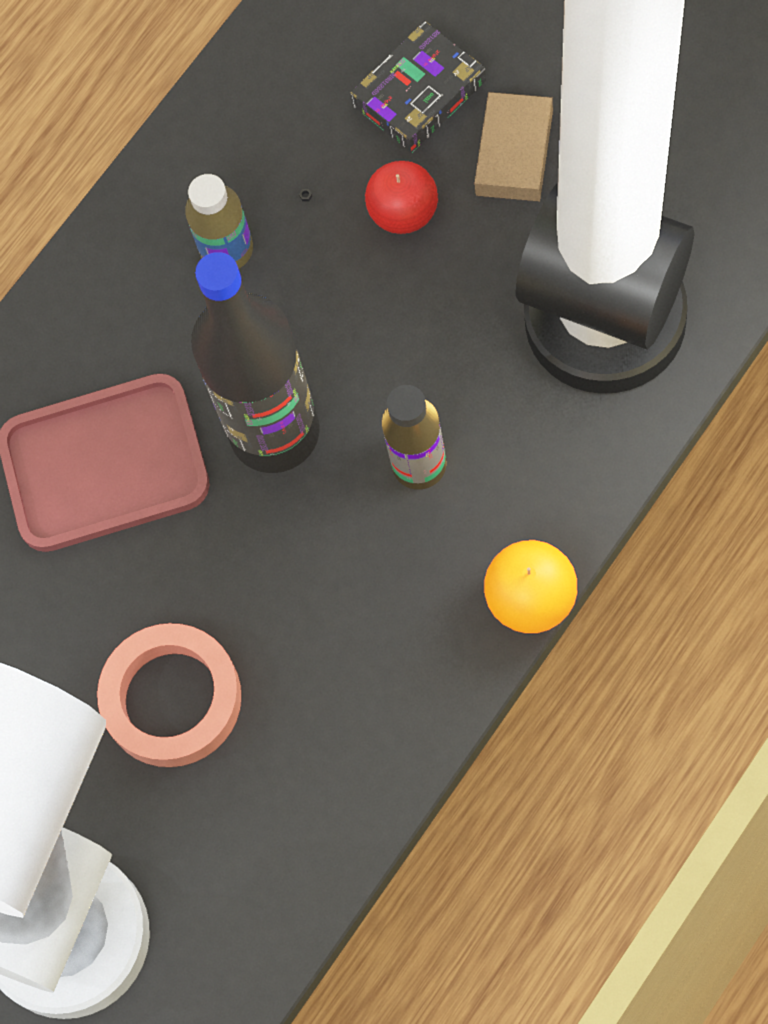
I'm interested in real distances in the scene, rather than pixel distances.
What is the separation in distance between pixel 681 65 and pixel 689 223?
6.02 inches

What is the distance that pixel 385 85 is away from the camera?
79.27 inches

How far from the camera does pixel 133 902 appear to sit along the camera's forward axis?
177.7 cm

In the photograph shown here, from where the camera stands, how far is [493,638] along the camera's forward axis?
1.859 m

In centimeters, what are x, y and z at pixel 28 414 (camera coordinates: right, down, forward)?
(-29.8, -8.2, 195.2)

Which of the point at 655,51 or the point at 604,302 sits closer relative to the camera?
the point at 655,51

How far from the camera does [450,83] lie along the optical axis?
2008mm

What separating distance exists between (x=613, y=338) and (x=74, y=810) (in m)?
0.573

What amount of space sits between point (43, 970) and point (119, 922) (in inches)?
6.29

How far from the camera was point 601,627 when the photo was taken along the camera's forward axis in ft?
8.620

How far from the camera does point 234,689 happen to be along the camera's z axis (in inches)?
72.41

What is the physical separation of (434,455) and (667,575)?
0.841 metres

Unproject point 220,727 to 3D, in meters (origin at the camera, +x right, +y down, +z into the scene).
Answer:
(-0.128, 0.169, 1.829)

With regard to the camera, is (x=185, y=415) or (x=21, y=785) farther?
(x=185, y=415)

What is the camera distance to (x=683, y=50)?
6.649ft

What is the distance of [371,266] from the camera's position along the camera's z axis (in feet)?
6.505

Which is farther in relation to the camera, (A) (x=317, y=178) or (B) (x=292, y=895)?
(A) (x=317, y=178)

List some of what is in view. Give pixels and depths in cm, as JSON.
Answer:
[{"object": "tray", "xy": [103, 462], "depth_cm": 194.0}]
